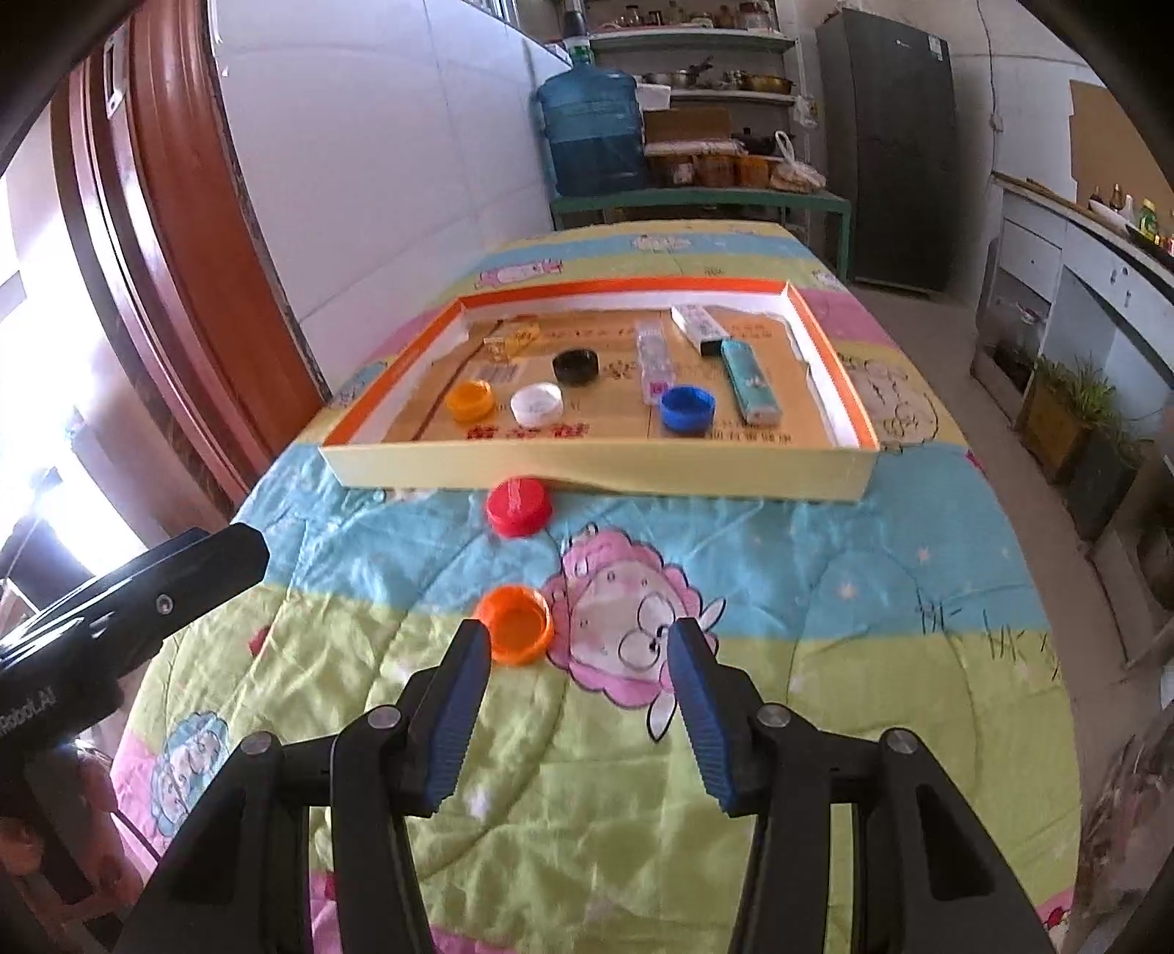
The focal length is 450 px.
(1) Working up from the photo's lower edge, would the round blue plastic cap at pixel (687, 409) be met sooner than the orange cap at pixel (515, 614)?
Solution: no
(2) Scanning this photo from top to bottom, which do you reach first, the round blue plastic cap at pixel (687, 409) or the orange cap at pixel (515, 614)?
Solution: the round blue plastic cap
